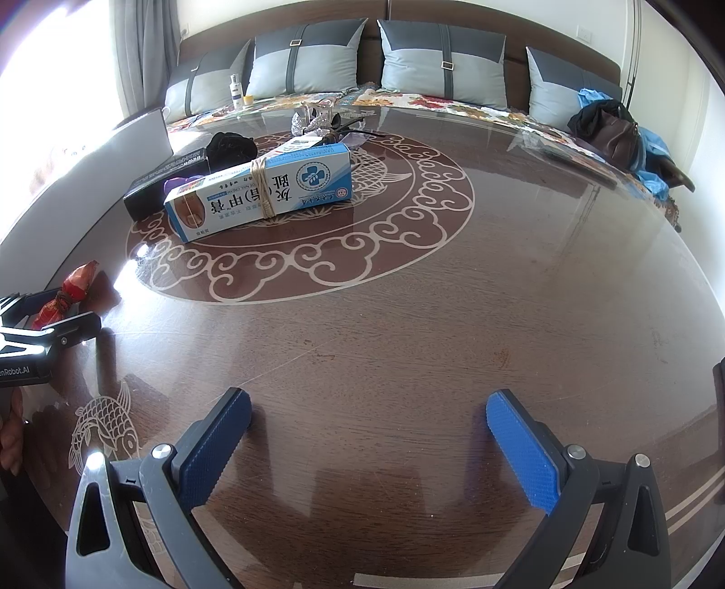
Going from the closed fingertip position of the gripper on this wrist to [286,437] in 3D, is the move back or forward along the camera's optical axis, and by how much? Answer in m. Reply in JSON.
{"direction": "back", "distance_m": 0.026}

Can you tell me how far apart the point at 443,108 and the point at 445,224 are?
2.743 feet

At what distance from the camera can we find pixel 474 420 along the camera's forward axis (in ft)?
0.352

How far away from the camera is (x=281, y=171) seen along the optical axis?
6.53 inches

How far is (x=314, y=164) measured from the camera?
0.555 feet

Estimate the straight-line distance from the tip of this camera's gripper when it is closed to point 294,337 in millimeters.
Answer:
43

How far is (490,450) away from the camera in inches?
3.87

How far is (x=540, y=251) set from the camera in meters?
0.175

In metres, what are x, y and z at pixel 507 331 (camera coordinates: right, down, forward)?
(0.074, 0.011, 0.134)

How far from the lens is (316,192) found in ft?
0.614

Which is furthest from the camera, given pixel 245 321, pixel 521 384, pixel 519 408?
pixel 245 321

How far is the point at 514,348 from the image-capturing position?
128 millimetres

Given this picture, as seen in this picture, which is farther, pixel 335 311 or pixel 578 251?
pixel 578 251

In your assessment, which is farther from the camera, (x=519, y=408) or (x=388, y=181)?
(x=388, y=181)

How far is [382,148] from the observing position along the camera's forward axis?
0.281 m

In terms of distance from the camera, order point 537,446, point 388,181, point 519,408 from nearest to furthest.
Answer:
point 537,446
point 519,408
point 388,181

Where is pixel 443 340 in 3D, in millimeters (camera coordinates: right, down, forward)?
(37, 15, 131)

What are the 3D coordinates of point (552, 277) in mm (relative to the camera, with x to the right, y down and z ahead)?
(126, -23, 159)

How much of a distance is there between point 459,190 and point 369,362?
182 millimetres

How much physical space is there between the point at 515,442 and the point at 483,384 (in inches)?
1.53

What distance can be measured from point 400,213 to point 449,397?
136mm

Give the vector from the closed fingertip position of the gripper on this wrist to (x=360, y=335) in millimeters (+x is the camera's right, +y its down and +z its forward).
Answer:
(-4, -25, 4)

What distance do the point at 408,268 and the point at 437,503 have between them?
0.124 m

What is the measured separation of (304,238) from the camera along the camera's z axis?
0.583 feet

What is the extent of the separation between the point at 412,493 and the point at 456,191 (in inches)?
8.92

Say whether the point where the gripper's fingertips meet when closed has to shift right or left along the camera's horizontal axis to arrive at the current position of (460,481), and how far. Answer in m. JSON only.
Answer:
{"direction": "right", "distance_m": 0.036}

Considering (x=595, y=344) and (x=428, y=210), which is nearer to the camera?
(x=595, y=344)
